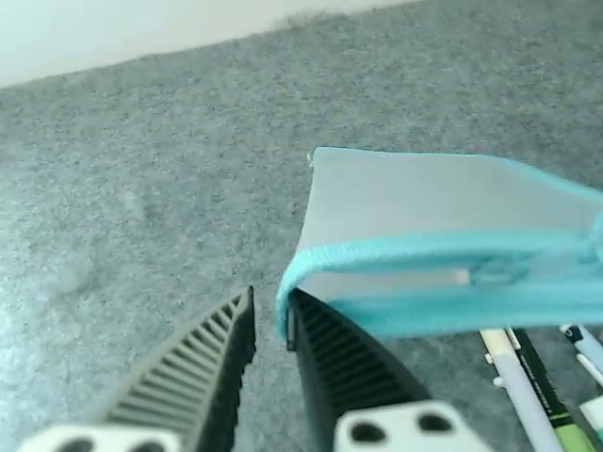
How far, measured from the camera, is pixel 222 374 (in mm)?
89

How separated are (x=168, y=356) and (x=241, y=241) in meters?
0.193

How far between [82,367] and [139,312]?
0.044 m

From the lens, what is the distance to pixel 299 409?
0.228m

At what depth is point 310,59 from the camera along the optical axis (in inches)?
14.68

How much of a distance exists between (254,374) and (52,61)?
37.0 cm

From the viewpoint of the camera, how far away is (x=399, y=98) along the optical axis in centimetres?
33.7

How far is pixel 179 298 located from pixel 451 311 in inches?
7.48

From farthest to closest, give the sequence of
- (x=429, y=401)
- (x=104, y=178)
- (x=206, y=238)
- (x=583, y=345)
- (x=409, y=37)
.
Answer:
(x=409, y=37) > (x=104, y=178) > (x=206, y=238) > (x=583, y=345) > (x=429, y=401)

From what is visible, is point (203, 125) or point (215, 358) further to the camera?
point (203, 125)

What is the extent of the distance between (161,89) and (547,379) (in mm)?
354

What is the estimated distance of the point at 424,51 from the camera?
362 mm

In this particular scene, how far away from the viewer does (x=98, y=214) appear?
31.1 cm

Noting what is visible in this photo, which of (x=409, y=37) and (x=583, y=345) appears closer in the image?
(x=583, y=345)

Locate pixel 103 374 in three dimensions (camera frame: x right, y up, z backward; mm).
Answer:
(-116, -86, -251)

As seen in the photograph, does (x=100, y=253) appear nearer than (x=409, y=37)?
Yes

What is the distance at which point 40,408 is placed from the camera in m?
0.245

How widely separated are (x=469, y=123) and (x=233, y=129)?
7.11 inches

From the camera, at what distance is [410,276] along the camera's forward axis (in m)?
0.131

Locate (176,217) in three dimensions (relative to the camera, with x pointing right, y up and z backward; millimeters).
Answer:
(-88, 8, -302)

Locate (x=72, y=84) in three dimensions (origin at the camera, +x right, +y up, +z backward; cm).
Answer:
(-20.8, 13.2, -39.0)

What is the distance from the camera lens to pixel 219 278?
274 mm

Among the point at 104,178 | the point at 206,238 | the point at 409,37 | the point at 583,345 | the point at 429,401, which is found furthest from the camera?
the point at 409,37
